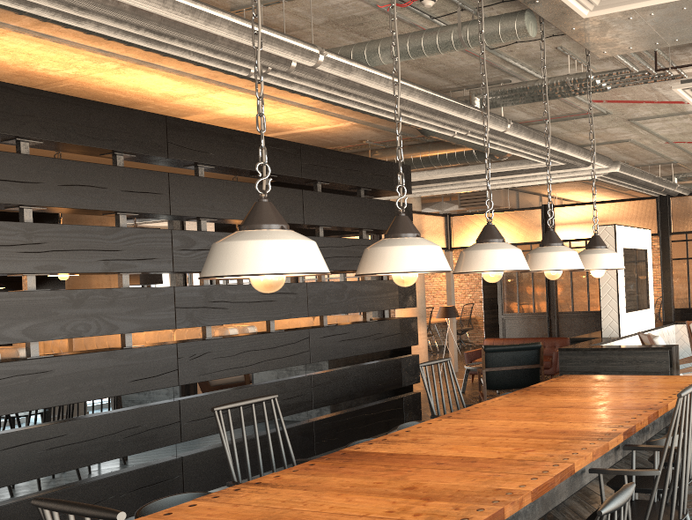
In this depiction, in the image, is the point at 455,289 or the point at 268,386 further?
the point at 455,289

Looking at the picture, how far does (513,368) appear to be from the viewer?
8.42 m

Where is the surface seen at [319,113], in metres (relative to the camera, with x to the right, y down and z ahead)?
(-0.21, -1.31, 7.07)

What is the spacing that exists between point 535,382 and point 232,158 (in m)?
4.40

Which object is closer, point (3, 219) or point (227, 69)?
point (227, 69)

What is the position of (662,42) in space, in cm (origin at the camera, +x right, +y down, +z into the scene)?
(176, -128, 396)

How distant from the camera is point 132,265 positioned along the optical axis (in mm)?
5429

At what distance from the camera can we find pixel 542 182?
8895mm

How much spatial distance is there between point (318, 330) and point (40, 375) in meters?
2.19

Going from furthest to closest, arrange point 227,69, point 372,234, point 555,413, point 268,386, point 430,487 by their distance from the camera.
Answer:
point 372,234, point 268,386, point 227,69, point 555,413, point 430,487

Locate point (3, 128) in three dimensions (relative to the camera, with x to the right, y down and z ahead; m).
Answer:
(-1.77, -0.72, 4.93)

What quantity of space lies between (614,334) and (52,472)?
17.5 ft

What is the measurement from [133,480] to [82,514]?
3.51 m

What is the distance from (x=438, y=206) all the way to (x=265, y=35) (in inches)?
386

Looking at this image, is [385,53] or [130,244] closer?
[385,53]

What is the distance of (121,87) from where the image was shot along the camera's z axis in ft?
21.0

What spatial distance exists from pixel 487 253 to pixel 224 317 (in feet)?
10.0

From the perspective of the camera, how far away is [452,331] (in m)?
12.8

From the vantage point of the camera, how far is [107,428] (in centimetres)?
523

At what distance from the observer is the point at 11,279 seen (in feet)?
36.7

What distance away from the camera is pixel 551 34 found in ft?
15.2

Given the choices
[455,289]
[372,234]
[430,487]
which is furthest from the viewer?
[455,289]

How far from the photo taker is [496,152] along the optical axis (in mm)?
6993
